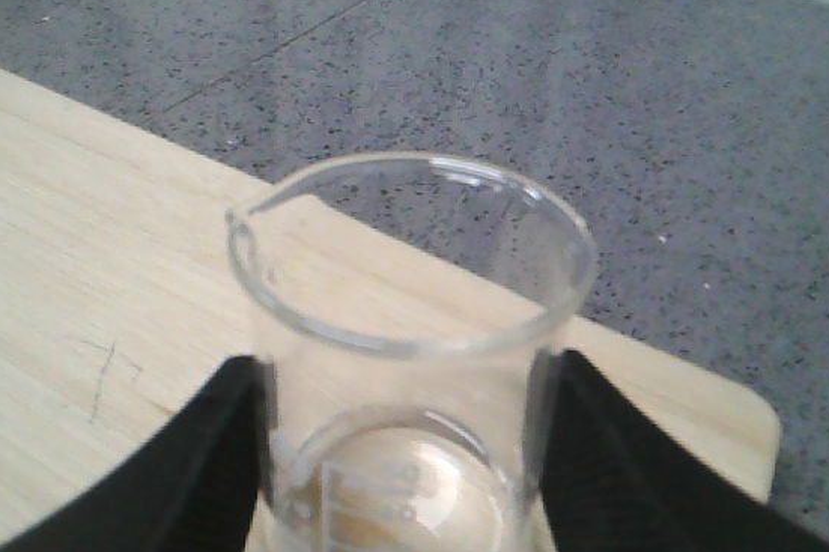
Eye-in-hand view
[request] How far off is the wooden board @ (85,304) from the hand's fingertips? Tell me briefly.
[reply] Distance is 3.6 inches.
